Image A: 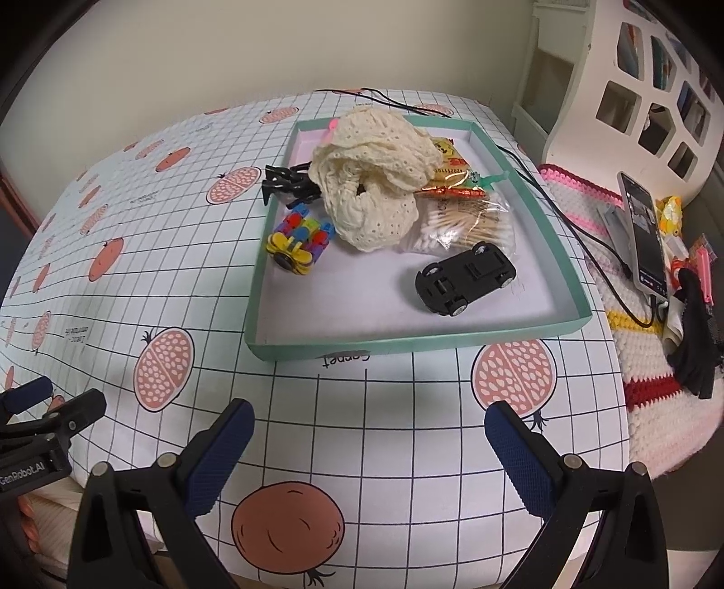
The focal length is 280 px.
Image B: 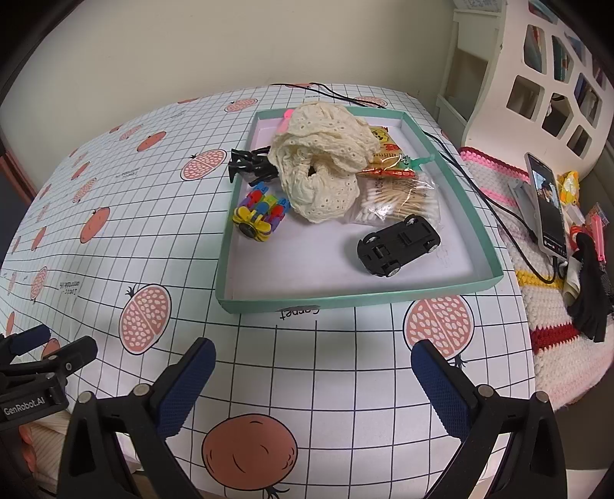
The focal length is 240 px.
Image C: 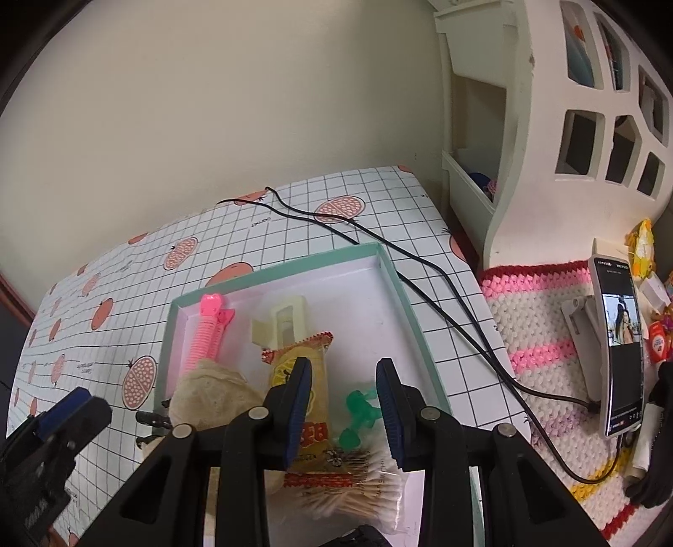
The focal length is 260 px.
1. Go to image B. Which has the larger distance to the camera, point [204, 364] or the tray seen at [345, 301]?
Between point [204, 364] and the tray seen at [345, 301], the one lying at greater depth is the tray seen at [345, 301].
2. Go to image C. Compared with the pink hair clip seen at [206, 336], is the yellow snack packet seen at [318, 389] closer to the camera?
yes
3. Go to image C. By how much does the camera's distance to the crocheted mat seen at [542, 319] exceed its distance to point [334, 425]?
The front-to-back separation from point [334, 425] back to the crocheted mat seen at [542, 319] is 0.058 meters.
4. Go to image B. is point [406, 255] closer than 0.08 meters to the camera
no
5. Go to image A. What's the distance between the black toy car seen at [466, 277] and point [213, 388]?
The actual distance between the black toy car seen at [466, 277] and point [213, 388] is close to 0.183 meters.
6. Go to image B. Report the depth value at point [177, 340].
Point [177, 340] lies at roughly 0.165 meters from the camera.
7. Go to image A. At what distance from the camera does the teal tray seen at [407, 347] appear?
The teal tray seen at [407, 347] sits 0.159 meters from the camera.
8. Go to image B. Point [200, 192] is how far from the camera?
In camera coordinates, point [200, 192] has a depth of 0.246 meters.
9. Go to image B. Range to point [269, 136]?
The depth of point [269, 136] is 0.293 meters.
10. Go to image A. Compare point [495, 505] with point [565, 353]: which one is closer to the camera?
Of point [495, 505] and point [565, 353], the lower depth value goes to point [495, 505].
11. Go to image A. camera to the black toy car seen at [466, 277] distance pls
The distance from the camera to the black toy car seen at [466, 277] is 0.169 meters.
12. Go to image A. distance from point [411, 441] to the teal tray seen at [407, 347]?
The Euclidean distance from point [411, 441] to the teal tray seen at [407, 347] measures 0.056 meters.
